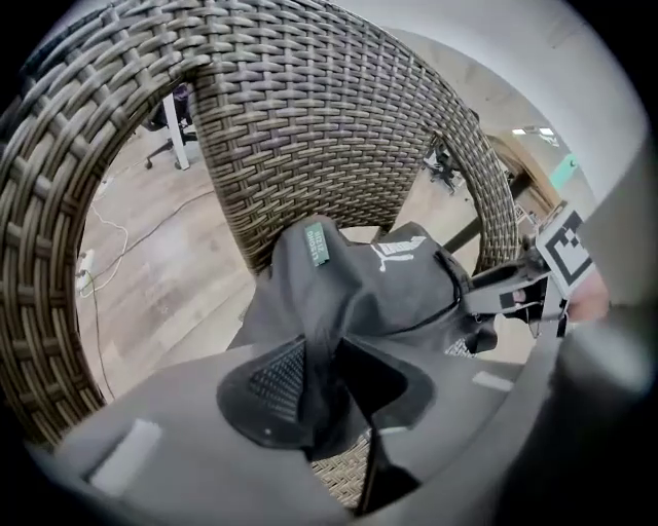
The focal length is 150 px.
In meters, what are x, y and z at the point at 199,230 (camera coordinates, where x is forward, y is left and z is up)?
(0.625, 0.607, 0.148)

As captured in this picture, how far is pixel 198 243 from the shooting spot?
23.37 inches

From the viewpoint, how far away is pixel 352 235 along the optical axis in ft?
2.665

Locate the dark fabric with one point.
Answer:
(361,288)

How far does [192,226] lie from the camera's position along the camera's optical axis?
0.624 metres

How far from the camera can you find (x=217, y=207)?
717 mm

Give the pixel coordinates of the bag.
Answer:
(380, 293)

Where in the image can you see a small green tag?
[318, 245]

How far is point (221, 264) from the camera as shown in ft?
1.907

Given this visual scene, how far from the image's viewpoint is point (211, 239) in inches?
24.43

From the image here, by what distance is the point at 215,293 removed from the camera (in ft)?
1.712

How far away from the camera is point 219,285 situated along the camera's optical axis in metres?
0.541
